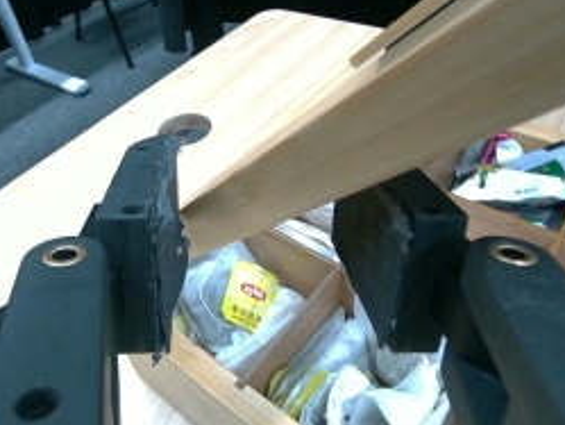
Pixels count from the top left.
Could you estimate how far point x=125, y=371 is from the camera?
Approximately 27.5 centimeters.
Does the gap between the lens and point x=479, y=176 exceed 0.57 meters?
No.
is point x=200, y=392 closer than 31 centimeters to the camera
Yes.
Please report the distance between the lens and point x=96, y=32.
211.1 centimeters.
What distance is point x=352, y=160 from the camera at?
I'd say 8.2 centimeters.
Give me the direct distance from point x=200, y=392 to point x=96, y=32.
Estimated: 225.7 centimeters.
